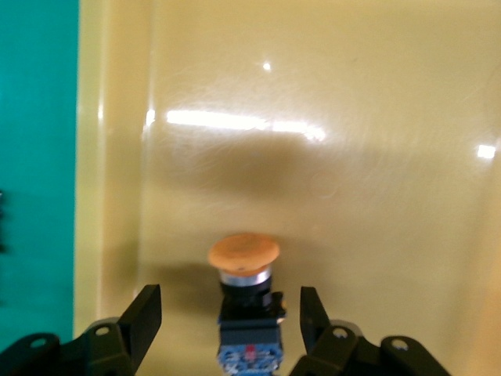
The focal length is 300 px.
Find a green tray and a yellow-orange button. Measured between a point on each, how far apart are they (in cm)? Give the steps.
Green tray: at (39, 157), depth ~ 18.1 cm
Yellow-orange button: at (243, 255), depth ~ 16.1 cm
Gap in the image plane ~ 13.5 cm
Depth gap = 18.1 - 16.1 = 2.0 cm
Distance = sqrt(gap in the image plane**2 + depth gap**2) = sqrt(13.5**2 + 2.0**2) = 13.6 cm
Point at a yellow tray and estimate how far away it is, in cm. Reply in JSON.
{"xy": [352, 117], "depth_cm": 17.4}
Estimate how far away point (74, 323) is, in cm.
16.6
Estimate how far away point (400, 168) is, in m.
0.178
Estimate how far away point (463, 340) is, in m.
0.193
